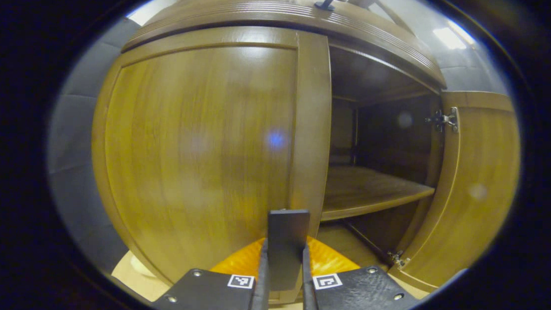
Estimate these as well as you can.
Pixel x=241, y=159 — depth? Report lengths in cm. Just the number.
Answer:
12.0
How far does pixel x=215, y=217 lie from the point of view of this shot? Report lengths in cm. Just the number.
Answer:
12.0
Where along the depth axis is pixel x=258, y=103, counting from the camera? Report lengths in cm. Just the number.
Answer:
11.8
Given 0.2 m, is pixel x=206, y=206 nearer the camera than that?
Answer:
Yes
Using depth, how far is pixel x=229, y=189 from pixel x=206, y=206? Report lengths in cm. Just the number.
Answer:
2.7
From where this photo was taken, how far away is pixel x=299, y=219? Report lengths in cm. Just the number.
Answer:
8.9
